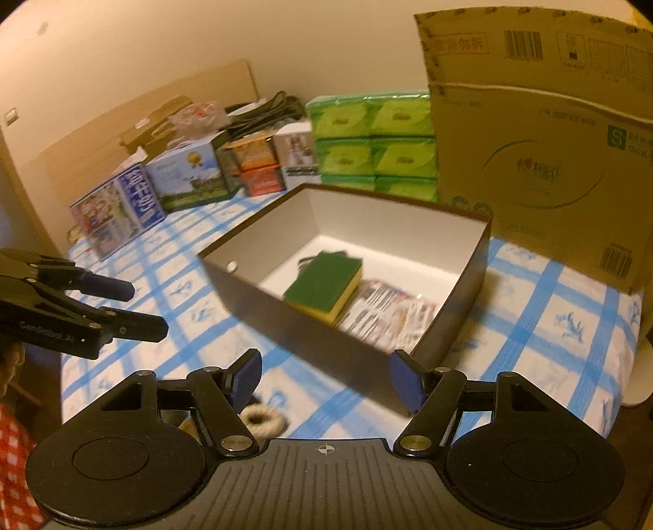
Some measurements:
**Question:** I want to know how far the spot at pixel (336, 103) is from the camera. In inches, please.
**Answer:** Around 21.3 inches.

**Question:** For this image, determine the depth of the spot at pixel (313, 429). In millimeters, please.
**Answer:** The depth is 313 millimeters.

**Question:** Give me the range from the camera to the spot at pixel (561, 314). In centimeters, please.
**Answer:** Estimated at 33.1 centimeters.

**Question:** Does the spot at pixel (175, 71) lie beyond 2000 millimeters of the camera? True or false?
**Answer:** False.

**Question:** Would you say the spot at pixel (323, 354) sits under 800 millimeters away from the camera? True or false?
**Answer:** True.

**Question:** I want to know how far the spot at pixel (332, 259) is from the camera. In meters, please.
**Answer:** That's 0.452 meters.

